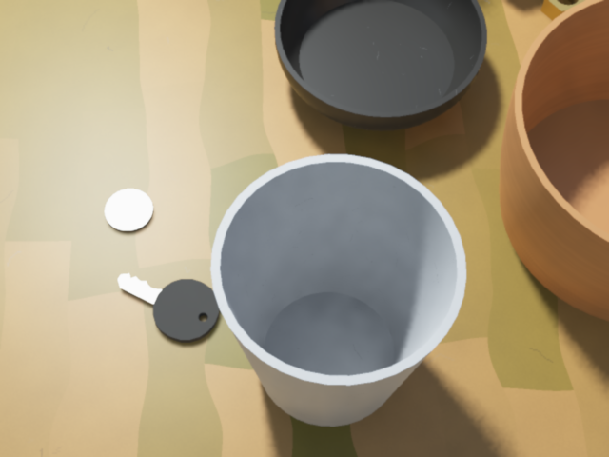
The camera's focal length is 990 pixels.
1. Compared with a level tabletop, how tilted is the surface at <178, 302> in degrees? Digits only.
0
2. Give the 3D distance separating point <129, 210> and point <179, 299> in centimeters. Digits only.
5
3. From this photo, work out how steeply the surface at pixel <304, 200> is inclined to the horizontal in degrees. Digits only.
81
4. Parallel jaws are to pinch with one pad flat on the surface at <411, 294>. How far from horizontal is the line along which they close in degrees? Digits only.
9
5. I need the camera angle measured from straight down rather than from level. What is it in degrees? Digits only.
28
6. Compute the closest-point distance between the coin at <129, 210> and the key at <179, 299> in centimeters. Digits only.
2
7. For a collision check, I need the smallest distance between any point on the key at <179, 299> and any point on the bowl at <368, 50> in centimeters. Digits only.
9
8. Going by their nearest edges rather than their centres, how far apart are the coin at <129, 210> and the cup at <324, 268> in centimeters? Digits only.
7
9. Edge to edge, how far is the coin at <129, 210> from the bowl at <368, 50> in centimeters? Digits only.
8
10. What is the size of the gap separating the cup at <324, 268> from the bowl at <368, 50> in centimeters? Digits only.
7
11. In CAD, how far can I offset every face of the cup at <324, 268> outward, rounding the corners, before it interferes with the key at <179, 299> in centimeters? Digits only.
2
